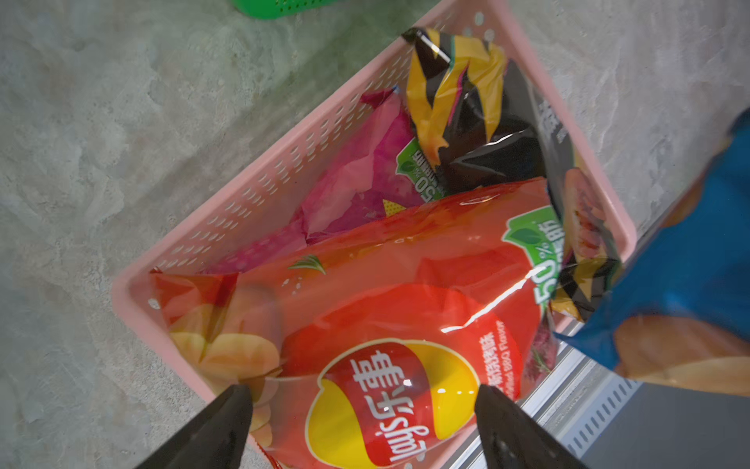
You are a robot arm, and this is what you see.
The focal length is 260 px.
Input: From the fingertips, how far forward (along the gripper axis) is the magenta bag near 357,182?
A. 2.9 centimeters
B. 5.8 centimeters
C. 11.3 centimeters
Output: C
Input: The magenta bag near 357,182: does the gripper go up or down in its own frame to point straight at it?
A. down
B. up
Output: B
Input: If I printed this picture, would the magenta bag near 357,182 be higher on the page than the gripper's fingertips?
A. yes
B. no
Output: A
